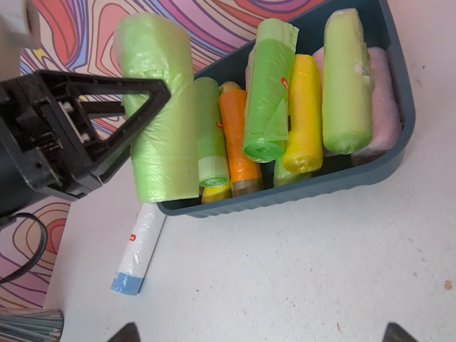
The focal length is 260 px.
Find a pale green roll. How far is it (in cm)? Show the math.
Pixel: (348, 81)
Opposite edges: (346, 154), (350, 8)
Span in pixels = sqrt((350 - 346)**2 + (154 - 8)**2) = 146 px
True span ~ 15.6 cm
Distance = focal length * true span / span in pixels = 260 * 15.6 / 146 = 27.8 cm
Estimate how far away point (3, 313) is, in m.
0.480
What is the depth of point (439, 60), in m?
0.317
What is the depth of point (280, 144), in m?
0.273
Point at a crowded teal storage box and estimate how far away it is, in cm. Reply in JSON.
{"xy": [338, 176], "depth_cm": 25.6}
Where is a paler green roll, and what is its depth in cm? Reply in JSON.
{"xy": [153, 41], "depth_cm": 20.3}
